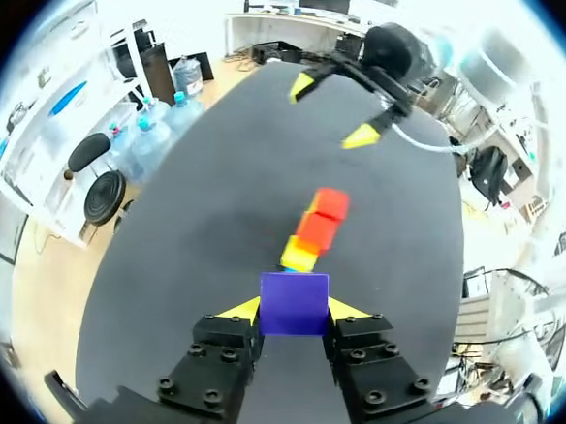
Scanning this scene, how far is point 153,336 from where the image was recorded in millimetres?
222

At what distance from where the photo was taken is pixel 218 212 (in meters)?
0.321

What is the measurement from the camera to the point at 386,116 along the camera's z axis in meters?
0.199

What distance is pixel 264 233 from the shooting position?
1.019ft

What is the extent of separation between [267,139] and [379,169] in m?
0.241

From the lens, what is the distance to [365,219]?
13.11 inches

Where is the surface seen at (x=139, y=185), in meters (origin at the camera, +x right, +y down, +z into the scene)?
(-1.007, -0.198, 1.162)

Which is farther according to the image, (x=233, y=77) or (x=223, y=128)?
(x=233, y=77)

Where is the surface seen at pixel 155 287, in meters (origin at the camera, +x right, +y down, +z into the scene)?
(-0.200, 0.113, 0.257)

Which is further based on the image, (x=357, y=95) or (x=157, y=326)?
(x=357, y=95)

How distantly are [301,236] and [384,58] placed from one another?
0.237 meters

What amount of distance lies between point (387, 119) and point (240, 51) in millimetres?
3045

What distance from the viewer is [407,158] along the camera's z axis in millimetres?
417

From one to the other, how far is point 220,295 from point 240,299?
3.0cm

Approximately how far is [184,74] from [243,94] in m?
1.478

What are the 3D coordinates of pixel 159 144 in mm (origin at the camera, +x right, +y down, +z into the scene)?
(-670, -370, 916)

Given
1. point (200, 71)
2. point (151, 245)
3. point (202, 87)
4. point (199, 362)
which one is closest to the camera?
point (199, 362)

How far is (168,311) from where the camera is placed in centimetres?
24.4

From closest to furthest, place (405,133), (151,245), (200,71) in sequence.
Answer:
(151,245), (405,133), (200,71)

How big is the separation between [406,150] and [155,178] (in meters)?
0.573

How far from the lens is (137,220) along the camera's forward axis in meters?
0.302

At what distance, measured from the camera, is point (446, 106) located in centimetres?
166.8

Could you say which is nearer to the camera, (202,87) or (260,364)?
(260,364)
